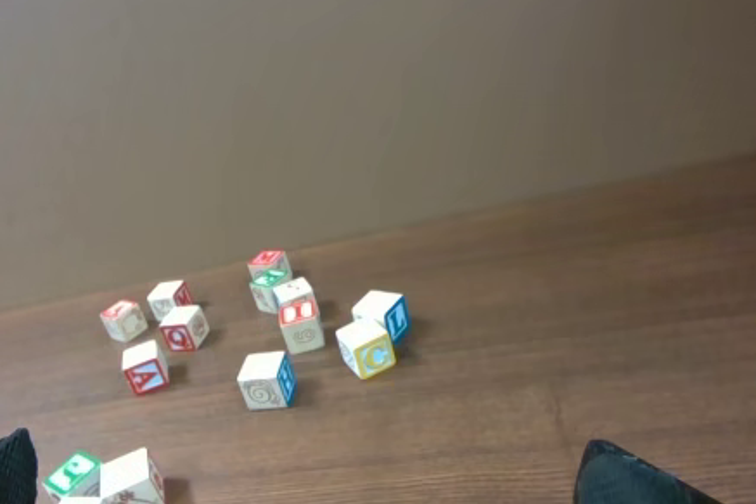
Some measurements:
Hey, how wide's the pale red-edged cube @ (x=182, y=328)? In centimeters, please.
3.8 cm.
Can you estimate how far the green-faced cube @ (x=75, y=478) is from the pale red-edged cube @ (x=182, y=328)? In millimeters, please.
173 mm.
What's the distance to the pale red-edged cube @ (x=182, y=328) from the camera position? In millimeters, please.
501 mm.
